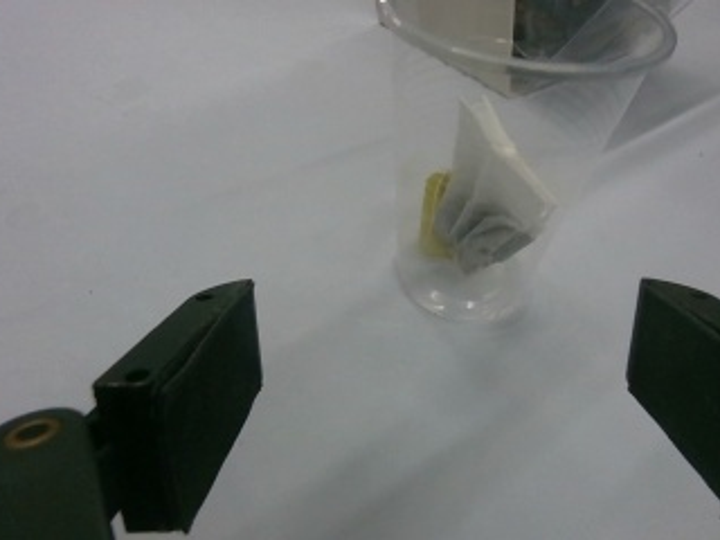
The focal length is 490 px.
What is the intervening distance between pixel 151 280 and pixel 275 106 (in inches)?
4.90

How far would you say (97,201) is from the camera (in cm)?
20.6

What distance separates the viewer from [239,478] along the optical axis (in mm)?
131

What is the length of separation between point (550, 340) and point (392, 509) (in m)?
0.076

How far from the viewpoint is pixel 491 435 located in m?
0.139

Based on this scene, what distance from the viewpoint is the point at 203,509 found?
127mm

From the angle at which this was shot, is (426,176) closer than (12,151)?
Yes

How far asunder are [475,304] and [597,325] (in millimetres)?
46

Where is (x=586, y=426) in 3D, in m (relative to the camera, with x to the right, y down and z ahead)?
(0.068, 0.047, 0.140)

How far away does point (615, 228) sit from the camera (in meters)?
0.199

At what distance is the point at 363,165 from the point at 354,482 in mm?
143

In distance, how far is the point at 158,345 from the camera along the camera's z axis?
0.244 ft

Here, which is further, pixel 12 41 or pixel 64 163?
pixel 12 41

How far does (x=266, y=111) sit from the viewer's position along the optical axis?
25.7 cm

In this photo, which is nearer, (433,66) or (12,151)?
(433,66)

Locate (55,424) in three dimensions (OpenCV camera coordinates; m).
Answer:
(-0.038, 0.020, 0.065)

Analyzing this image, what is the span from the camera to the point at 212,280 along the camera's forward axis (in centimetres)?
17.8

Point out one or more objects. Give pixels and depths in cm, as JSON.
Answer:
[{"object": "small sachet", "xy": [493, 192], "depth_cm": 12.0}]
